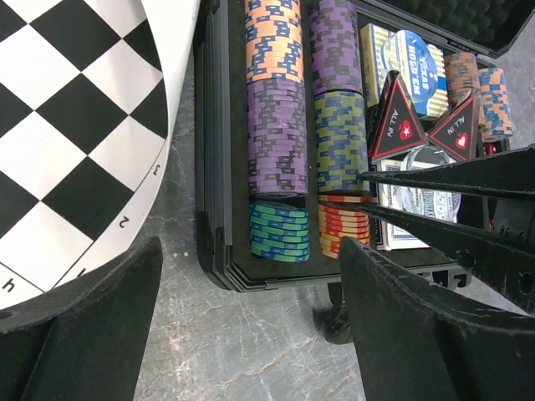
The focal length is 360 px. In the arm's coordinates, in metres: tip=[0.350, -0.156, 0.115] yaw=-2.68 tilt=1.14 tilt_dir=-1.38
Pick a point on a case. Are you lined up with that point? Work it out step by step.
Case: at (476, 27)
Spot straight below the gripper: (173, 255)
Offset right in the image ≈ 0.289 m
Offset up in the image ≈ 0.231 m
Image right, in the arm's axes = (cos(yaw), sin(yaw)) = (cos(-2.68), sin(-2.68)) = (-0.895, -0.445)
Image up, in the arm's axes = (-sin(yaw), cos(yaw)) = (0.445, -0.895)
Move = offset right × image right + offset up × image up = 0.289 × (-0.895, -0.445) + 0.231 × (0.445, -0.895) = (-0.156, -0.335) m
New position = tip + move = (0.350, -0.156) + (-0.156, -0.335) = (0.194, -0.491) m
Length of the move = √((-0.156)² + (-0.335)²) = 0.370 m
Lined up (within 0.02 m)? 0.370 ≥ 0.02, so no
